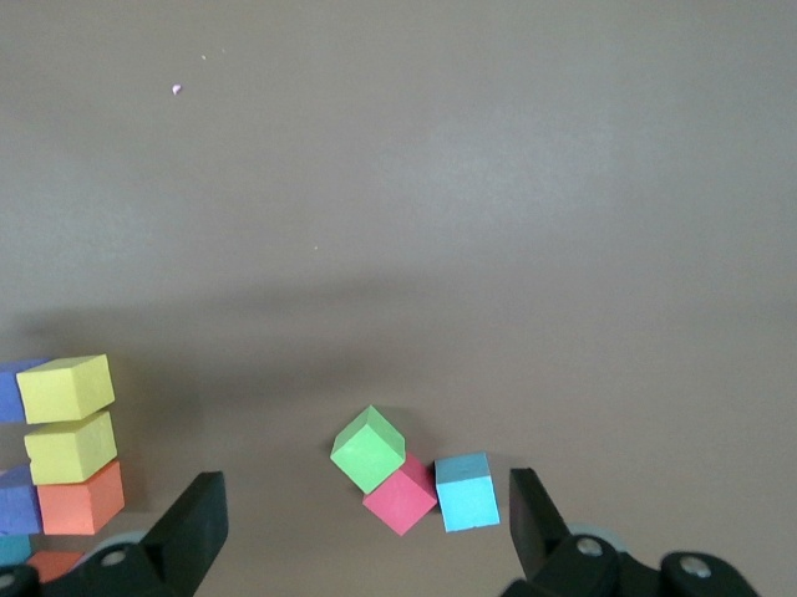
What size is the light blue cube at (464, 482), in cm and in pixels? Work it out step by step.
Actual size ≈ 8.0 cm
Opposite edges: (459, 455), (473, 527)
Size in pixels = sqrt((473 - 459)^2 + (527 - 455)^2) = 73 px
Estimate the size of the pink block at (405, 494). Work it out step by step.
Actual size ≈ 7.7 cm
Opposite edges: (382, 519), (429, 470)
Size in pixels = sqrt((429 - 382)^2 + (519 - 470)^2) = 68 px
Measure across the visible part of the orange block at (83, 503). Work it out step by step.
Actual size ≈ 6.4 cm
Opposite edges: (76, 483), (94, 534)
Size in pixels = sqrt((94 - 76)^2 + (534 - 483)^2) = 54 px
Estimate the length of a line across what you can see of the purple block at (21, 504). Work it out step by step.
Actual size ≈ 7.8 cm
Opposite edges: (21, 467), (21, 534)
Size in pixels = 534 - 467 = 67 px
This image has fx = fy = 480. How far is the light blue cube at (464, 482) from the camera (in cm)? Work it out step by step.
Depth = focal length * actual size / size in pixels = 480 * 8.0 / 73 = 52.6 cm
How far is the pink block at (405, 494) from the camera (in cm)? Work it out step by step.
Depth = focal length * actual size / size in pixels = 480 * 7.7 / 68 = 54.4 cm
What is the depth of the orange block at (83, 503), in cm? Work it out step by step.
Depth = focal length * actual size / size in pixels = 480 * 6.4 / 54 = 56.9 cm
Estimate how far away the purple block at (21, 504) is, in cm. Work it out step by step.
Depth = focal length * actual size / size in pixels = 480 * 7.8 / 67 = 55.9 cm
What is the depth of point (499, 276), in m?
0.55
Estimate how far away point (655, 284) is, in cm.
54.3
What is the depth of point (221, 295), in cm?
56.3
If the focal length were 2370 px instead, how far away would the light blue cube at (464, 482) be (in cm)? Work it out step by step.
Depth = focal length * actual size / size in pixels = 2370 * 8.0 / 73 = 259.7 cm
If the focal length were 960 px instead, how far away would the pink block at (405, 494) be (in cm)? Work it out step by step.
Depth = focal length * actual size / size in pixels = 960 * 7.7 / 68 = 108.7 cm
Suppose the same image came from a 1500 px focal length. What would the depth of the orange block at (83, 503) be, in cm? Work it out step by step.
Depth = focal length * actual size / size in pixels = 1500 * 6.4 / 54 = 177.8 cm
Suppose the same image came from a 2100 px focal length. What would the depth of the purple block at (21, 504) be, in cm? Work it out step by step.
Depth = focal length * actual size / size in pixels = 2100 * 7.8 / 67 = 244.5 cm
